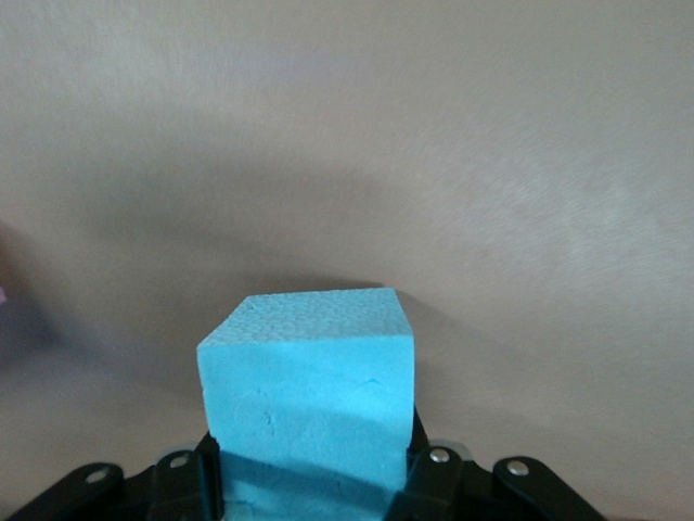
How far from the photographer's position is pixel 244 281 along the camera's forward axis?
17.7 centimetres

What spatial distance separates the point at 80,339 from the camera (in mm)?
187

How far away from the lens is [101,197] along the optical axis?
0.176 meters

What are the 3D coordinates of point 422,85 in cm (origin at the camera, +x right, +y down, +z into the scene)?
(2.8, -6.8, 16.0)

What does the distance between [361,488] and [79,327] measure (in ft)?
0.473

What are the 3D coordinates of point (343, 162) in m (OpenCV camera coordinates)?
(-0.003, -0.040, 0.166)

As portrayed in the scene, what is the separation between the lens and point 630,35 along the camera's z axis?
0.152 metres

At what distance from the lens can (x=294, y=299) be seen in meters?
0.159

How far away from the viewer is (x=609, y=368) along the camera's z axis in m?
0.172

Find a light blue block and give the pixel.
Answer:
(309, 380)

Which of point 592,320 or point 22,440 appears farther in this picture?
point 22,440

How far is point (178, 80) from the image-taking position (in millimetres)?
166

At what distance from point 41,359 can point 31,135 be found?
99 mm

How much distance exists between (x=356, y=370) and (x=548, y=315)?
9.7 cm

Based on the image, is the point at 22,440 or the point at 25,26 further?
the point at 22,440

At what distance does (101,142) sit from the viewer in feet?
0.565
